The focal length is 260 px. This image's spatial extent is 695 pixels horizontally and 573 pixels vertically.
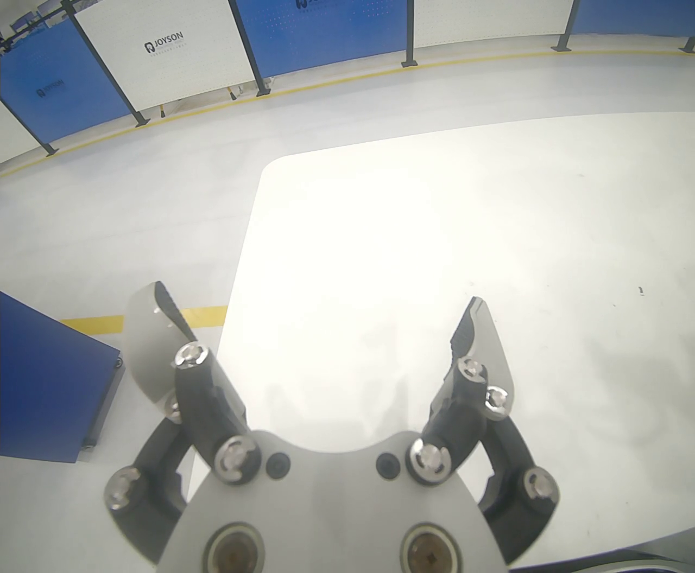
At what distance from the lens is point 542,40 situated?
85.28 inches

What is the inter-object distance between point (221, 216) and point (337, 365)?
1669 millimetres

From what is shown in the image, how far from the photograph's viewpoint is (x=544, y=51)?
2226 millimetres

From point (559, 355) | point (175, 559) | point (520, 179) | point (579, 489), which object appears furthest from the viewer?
point (520, 179)

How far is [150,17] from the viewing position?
2.14m

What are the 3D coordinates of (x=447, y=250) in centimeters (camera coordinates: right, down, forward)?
(14.1, -4.6, 33.2)

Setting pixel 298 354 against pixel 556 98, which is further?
pixel 556 98

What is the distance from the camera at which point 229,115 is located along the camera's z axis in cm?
258.9

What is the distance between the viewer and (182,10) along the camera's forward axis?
6.931ft

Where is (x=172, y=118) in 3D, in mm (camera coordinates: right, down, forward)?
(-1919, -1960, 2899)

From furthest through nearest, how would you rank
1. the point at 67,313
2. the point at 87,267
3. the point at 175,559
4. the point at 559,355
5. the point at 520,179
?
the point at 87,267, the point at 67,313, the point at 520,179, the point at 559,355, the point at 175,559

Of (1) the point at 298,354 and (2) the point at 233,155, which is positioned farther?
(2) the point at 233,155

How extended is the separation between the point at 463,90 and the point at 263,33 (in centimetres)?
190.2

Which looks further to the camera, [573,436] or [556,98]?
[556,98]

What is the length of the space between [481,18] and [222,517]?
3384 mm

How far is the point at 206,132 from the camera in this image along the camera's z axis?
96.47 inches

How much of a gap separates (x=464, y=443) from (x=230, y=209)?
1.86 metres

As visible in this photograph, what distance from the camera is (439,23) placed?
213.0 centimetres

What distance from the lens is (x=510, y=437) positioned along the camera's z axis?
74 millimetres

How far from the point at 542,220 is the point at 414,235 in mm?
172

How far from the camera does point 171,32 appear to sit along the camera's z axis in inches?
89.68

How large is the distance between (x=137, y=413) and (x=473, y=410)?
4.340 feet

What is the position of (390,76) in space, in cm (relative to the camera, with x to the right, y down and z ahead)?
(50.0, -200.7, 240.8)
